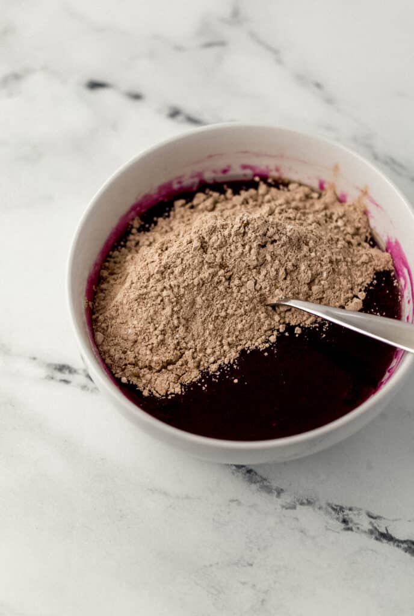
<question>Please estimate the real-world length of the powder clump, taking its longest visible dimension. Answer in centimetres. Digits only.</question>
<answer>12.7</answer>
